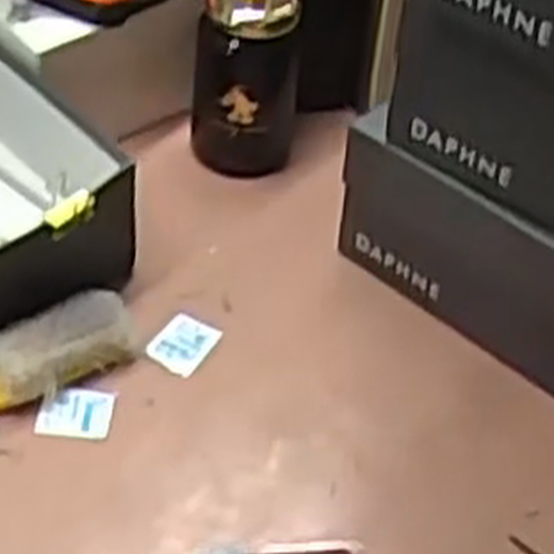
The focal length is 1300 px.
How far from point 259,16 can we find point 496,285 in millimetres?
250

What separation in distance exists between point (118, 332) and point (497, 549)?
0.27 metres

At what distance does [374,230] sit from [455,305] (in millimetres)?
73

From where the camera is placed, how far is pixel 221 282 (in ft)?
2.93

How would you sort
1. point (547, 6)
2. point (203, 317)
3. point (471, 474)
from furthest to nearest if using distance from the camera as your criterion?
point (203, 317) > point (471, 474) > point (547, 6)

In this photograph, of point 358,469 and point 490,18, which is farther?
point 358,469

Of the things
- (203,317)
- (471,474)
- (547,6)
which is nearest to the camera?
(547,6)

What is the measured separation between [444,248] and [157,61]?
0.27 metres

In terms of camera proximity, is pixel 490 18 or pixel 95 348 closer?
pixel 490 18

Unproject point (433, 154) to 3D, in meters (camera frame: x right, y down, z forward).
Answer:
(0.097, -0.076, 0.810)

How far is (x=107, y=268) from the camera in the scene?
0.85 meters

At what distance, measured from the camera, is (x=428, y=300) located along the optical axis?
0.89 meters

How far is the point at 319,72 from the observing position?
99.3 cm

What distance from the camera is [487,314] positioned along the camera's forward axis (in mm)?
859

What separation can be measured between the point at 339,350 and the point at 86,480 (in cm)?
19.6

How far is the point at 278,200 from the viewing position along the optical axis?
994mm

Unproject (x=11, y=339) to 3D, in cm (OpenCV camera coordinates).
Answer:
(-16.4, 3.9, 79.8)

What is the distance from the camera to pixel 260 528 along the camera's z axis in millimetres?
760

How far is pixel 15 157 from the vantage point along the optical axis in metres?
0.95

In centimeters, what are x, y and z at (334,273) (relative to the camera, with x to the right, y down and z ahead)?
(4.0, -0.3, 91.2)

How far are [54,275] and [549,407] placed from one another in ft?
1.07

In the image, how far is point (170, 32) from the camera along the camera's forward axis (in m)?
0.95
